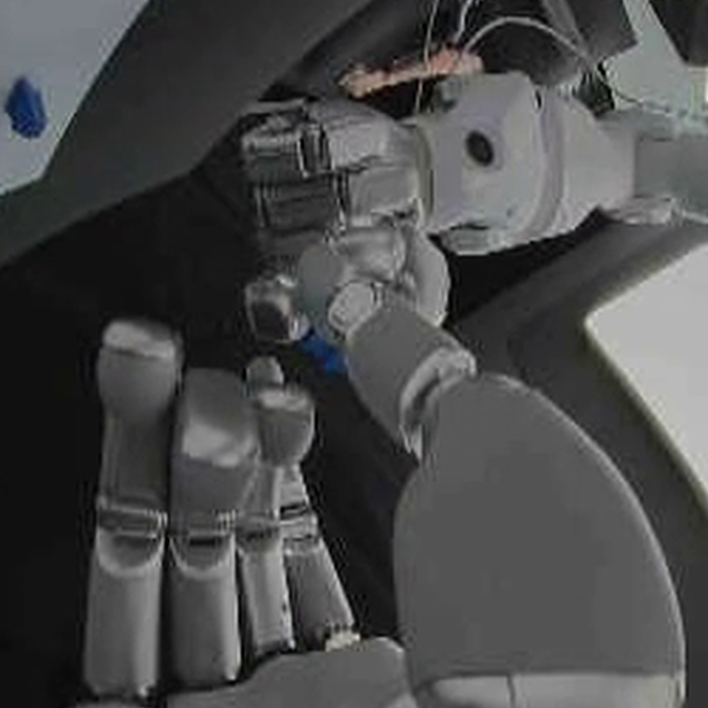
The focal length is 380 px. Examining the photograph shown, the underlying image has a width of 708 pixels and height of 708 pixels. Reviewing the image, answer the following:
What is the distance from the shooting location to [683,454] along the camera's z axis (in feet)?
3.80

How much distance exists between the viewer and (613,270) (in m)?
2.13

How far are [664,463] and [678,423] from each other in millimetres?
164

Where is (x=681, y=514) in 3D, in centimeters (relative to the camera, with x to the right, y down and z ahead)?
(125.1, 44.1, 107.6)

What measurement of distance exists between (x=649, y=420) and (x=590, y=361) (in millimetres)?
555

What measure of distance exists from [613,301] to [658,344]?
1.415 ft

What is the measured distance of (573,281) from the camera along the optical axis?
92.71 inches

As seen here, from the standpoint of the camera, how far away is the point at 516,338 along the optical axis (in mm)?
2423

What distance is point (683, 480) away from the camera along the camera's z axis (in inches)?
44.85

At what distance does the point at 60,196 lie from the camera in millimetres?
302

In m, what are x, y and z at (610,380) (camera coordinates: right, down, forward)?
(1.302, 0.072, 1.689)

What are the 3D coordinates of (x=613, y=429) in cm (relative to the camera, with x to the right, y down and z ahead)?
(121.0, 24.5, 152.5)

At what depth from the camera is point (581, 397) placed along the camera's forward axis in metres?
1.76

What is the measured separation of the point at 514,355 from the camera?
2.34 metres

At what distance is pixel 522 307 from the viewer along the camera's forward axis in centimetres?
257.6
